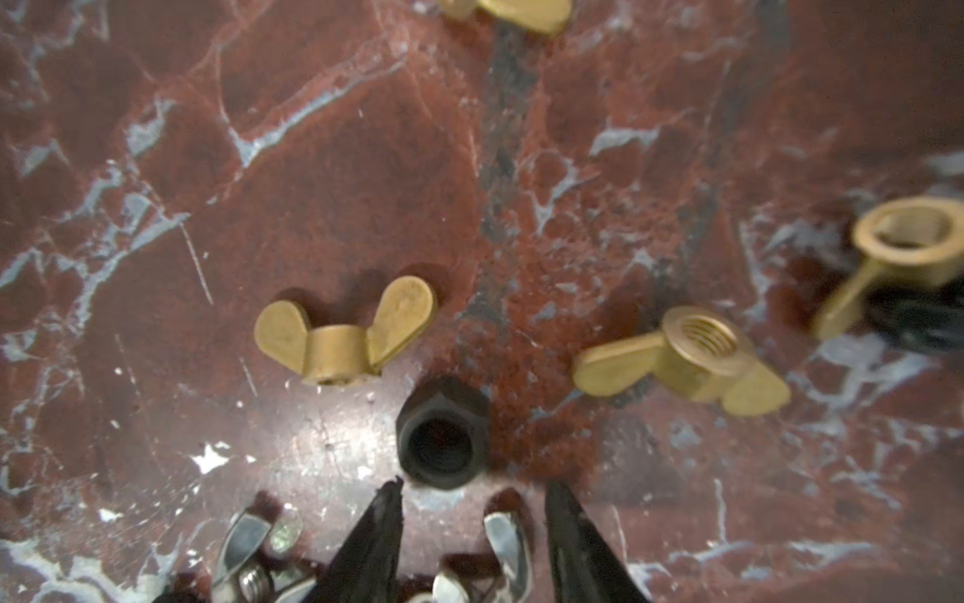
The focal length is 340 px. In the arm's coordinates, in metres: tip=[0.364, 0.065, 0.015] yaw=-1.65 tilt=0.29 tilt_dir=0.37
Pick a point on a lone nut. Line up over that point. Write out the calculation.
Lone nut: pixel (443, 433)
Spot straight below the gripper: (468, 479)
Gap right in the picture ≈ -0.006 m
Gap up in the picture ≈ 0.019 m
Picture right, in the arm's axes = (cos(yaw), sin(yaw)) = (cos(-1.65), sin(-1.65)) = (-0.079, -0.997)
Picture up, in the arm's axes = (-sin(yaw), cos(yaw)) = (0.997, -0.079)
Move = gap right × picture right + gap up × picture up = -0.006 × (-0.079, -0.997) + 0.019 × (0.997, -0.079) = (0.019, 0.004) m
Goal = tip + move = (0.364, 0.065) + (0.019, 0.004) = (0.383, 0.069) m
Distance to move = √(0.019² + 0.004²) = 0.019 m
Lined up before the move (within 0.02 m)? 0.019 < 0.02, so yes
